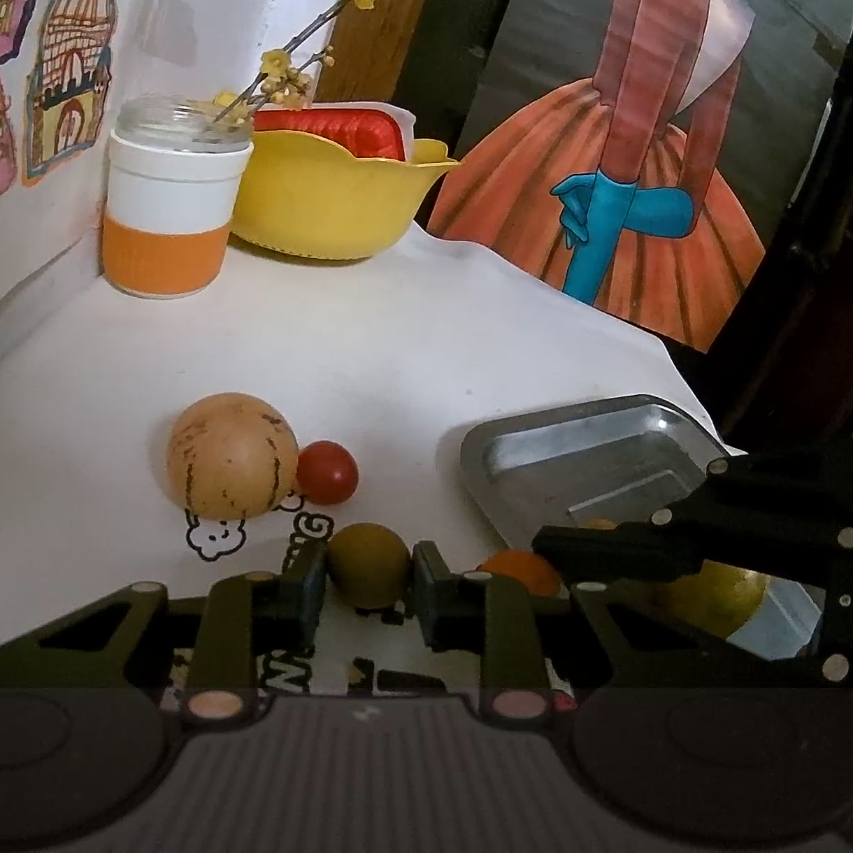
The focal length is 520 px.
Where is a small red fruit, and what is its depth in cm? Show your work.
Location: (328, 472)
Endpoints: (327, 440), (327, 505)
Size in pixels = 505 - 440 = 65 px
Actual size ≈ 2.4 cm
Distance = focal length · actual size / size in pixels = 520 · 2.4 / 65 = 19.2 cm
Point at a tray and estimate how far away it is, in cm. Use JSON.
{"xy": [587, 459], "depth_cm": 27.3}
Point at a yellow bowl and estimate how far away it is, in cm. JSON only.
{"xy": [328, 203], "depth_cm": 31.7}
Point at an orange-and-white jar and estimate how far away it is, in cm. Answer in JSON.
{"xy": [168, 217], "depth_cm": 24.7}
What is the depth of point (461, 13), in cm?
52.5
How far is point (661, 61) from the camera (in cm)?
52.4
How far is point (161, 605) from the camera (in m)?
0.092
